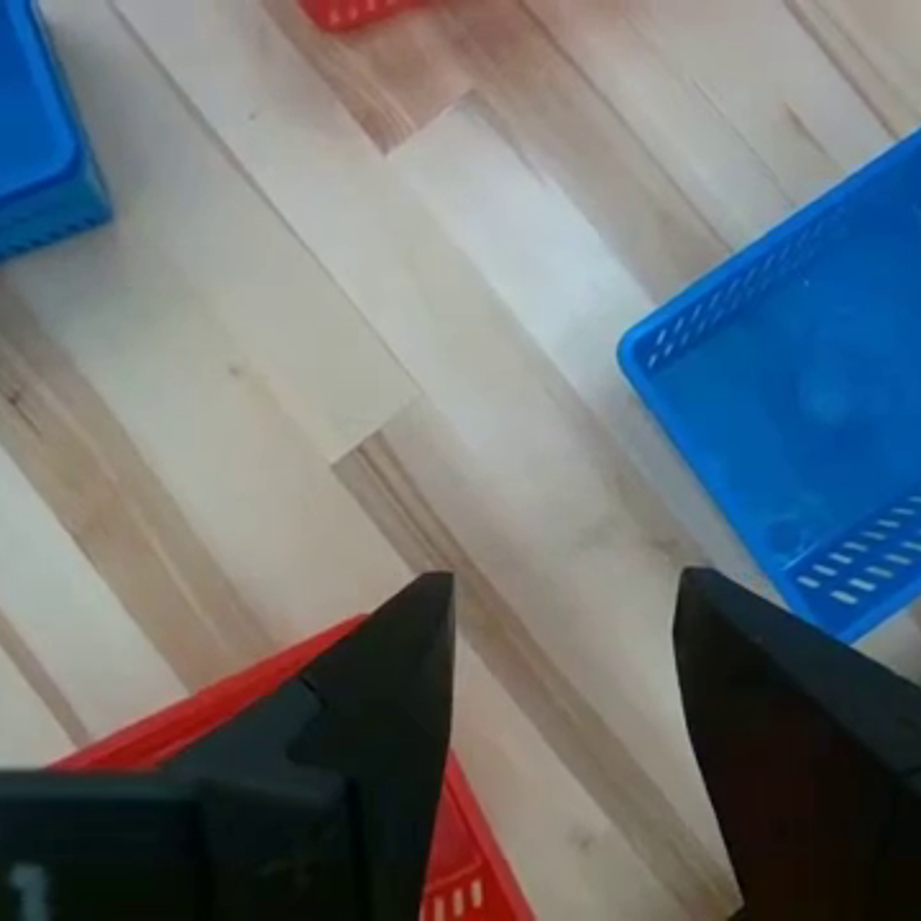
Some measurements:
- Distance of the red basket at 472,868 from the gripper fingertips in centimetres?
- Roughly 22.6 cm.
